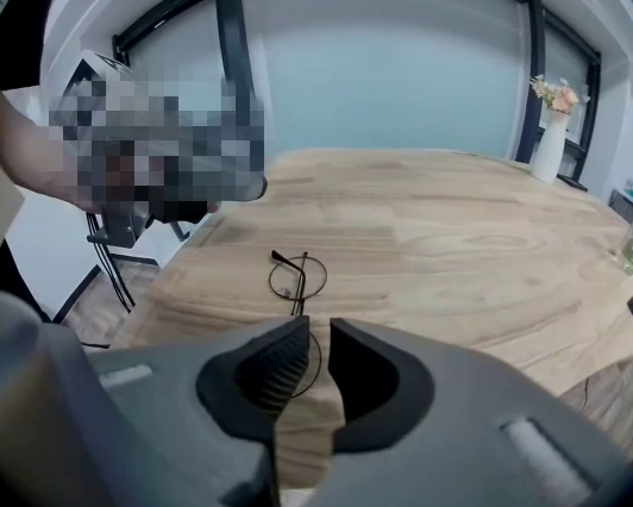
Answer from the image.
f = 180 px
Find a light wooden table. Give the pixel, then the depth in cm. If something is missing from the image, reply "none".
456,241, 19 centimeters
